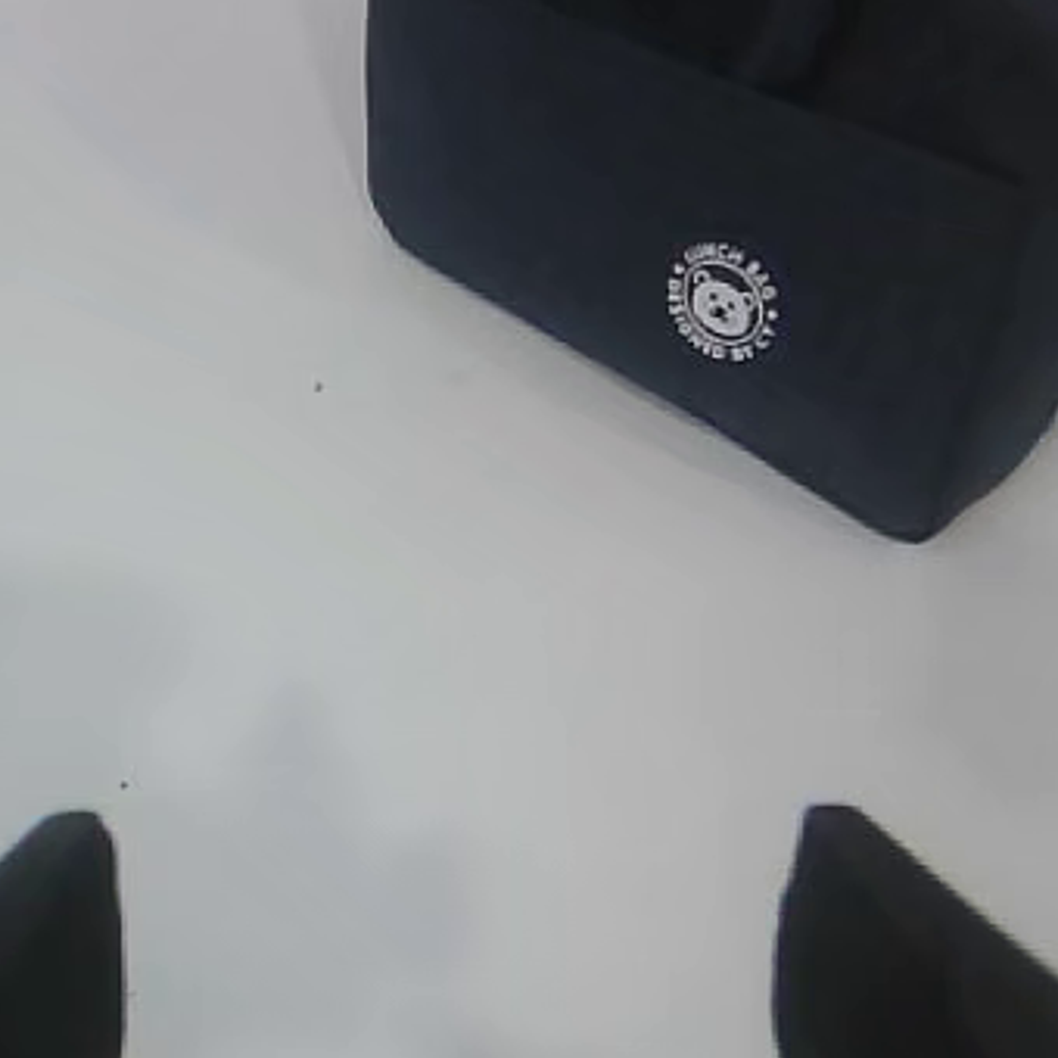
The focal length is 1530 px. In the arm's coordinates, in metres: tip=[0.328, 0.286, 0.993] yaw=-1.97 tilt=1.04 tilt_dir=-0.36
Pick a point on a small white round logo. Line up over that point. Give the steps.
Small white round logo: at (732, 303)
Going straight down, the gripper lands: below the picture
Gap right in the picture ≈ 0.070 m
Gap up in the picture ≈ 0.250 m
Picture right, in the arm's axes = (cos(yaw), sin(yaw)) = (cos(-1.97), sin(-1.97)) = (-0.389, -0.921)
Picture up, in the arm's axes = (-sin(yaw), cos(yaw)) = (0.921, -0.389)
Move = gap right × picture right + gap up × picture up = 0.070 × (-0.389, -0.921) + 0.250 × (0.921, -0.389) = (0.203, -0.162) m
New position = tip + move = (0.328, 0.286) + (0.203, -0.162) = (0.531, 0.124) m
Distance to move = √(0.203² + (-0.162)²) = 0.260 m
Lined up before the move (within 0.02 m)? 0.260 ≥ 0.02, so no
